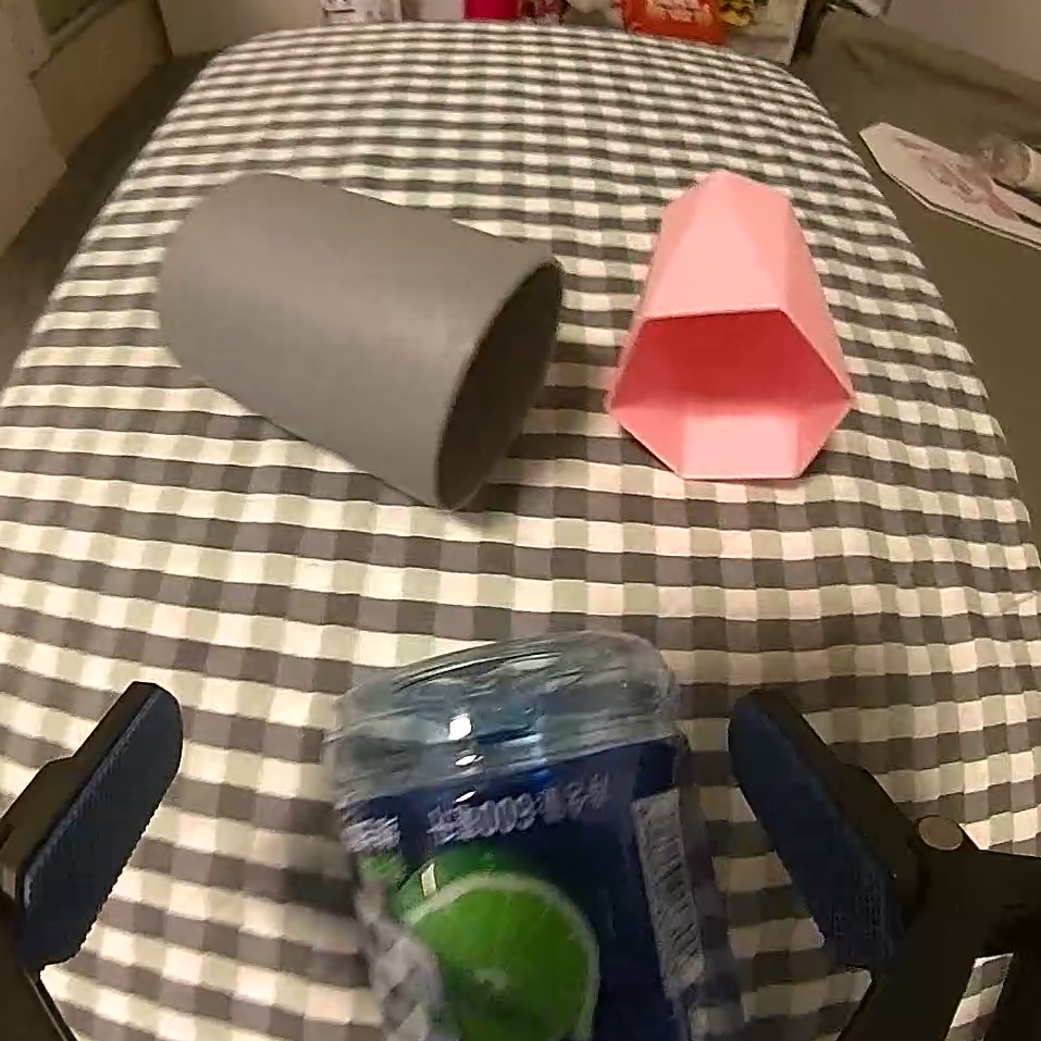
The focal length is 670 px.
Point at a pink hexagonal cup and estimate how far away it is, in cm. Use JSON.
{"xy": [729, 382], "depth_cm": 18.2}
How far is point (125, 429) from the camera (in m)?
0.21
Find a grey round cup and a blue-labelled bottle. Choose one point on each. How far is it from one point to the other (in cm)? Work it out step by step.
Grey round cup: at (384, 333), depth ≈ 14.3 cm
Blue-labelled bottle: at (542, 917), depth ≈ 7.6 cm
Gap across the image ≈ 9.6 cm
Depth gap = 14.3 - 7.6 = 6.7 cm
Straight-line distance = sqrt(gap across the image^2 + depth gap^2) = sqrt(9.6^2 + 6.7^2) = 11.7 cm
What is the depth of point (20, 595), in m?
0.18
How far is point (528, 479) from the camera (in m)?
0.20
